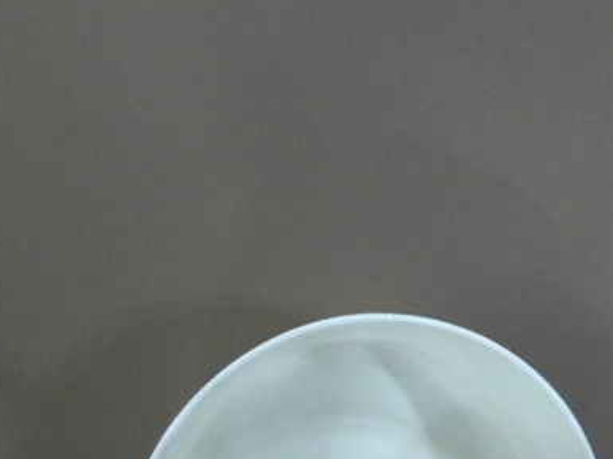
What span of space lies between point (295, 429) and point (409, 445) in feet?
0.109

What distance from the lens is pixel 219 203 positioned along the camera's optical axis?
208 millimetres

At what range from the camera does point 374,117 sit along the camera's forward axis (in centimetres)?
21.4

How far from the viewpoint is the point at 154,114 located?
0.207 metres

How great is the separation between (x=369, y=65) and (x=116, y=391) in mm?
116

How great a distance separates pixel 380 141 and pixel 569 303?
0.075 metres

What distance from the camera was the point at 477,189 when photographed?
21.6 centimetres

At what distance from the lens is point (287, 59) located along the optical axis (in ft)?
0.695

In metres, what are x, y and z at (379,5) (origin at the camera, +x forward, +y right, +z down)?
(0.215, 0.021, -0.064)

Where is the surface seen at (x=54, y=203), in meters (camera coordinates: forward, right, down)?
(0.204, -0.067, -0.007)

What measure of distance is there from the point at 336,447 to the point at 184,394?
0.045m

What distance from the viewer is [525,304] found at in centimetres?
21.7

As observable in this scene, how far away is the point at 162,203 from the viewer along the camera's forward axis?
0.677 feet

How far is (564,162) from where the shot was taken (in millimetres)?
220

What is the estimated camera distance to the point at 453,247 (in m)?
0.215

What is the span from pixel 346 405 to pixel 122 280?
70 millimetres

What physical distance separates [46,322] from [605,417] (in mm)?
166

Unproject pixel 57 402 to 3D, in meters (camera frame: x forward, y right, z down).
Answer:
(0.201, -0.067, 0.047)
